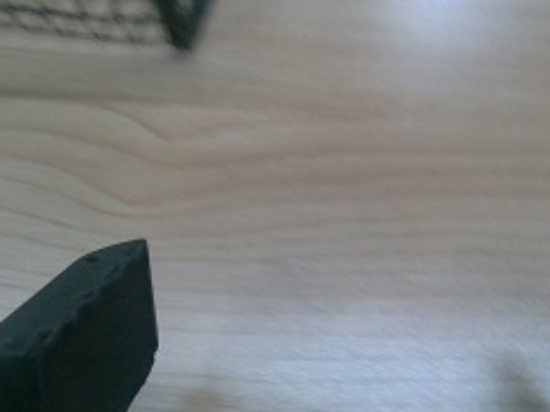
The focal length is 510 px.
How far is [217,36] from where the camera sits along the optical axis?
189 mm

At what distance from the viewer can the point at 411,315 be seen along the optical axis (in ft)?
0.399

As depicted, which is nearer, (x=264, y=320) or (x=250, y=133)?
(x=264, y=320)

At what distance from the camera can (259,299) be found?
0.128 meters

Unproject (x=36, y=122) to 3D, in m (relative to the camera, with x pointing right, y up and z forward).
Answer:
(-0.076, 0.027, 0.172)

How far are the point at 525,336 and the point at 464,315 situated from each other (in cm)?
1.5

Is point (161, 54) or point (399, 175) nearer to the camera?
point (399, 175)

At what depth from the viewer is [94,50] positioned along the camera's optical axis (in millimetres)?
190

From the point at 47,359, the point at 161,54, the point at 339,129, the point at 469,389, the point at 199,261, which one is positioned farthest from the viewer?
the point at 161,54

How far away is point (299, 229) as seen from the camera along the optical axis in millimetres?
139

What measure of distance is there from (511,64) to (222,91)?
98 millimetres

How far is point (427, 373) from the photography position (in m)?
0.113

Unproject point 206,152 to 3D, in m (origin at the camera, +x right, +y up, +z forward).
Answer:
(-0.020, 0.016, 0.158)

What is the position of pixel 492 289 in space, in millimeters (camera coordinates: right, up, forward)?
(55, -21, 123)

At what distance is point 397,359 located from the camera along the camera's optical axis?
4.55 inches

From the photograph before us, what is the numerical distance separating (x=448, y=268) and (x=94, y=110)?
0.122 meters

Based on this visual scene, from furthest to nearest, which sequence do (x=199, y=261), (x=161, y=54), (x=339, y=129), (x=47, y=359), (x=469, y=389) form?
(x=161, y=54)
(x=339, y=129)
(x=199, y=261)
(x=469, y=389)
(x=47, y=359)

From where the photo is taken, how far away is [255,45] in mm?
184

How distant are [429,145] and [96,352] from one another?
11.4 cm

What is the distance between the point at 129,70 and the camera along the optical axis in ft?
0.598

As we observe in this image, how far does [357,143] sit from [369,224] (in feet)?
0.097

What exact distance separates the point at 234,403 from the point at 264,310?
23 mm

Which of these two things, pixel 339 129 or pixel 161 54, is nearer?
pixel 339 129
